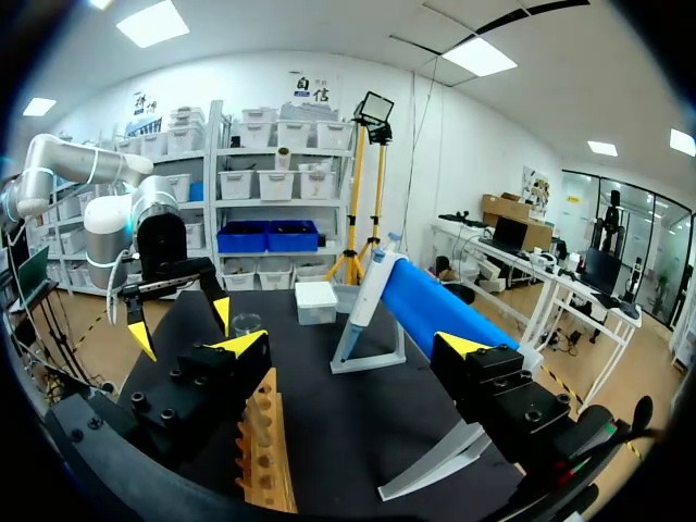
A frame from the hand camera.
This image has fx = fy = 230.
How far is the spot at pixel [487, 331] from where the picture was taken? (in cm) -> 15.9 cm
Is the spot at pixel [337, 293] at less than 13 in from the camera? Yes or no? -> no
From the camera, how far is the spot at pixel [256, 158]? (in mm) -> 1901 mm
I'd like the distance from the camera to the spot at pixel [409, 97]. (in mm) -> 2192 mm
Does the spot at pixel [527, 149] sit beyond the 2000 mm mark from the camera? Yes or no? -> yes
